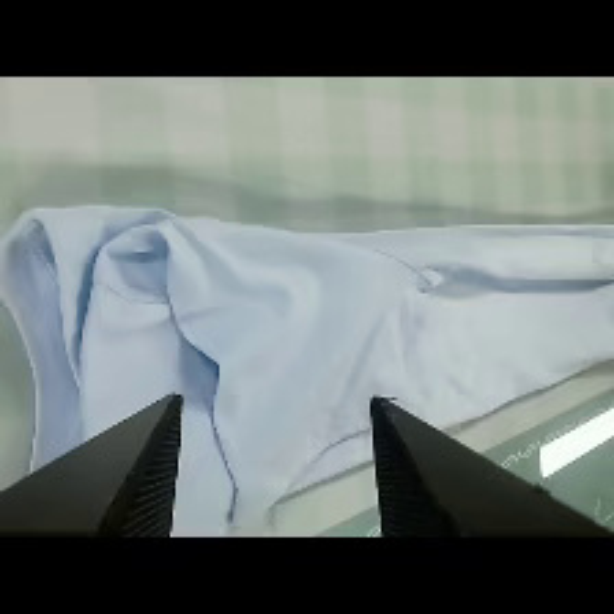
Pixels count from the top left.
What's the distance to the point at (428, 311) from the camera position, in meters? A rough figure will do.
0.48
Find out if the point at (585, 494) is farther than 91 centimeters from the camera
no
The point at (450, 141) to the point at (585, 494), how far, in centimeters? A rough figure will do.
37
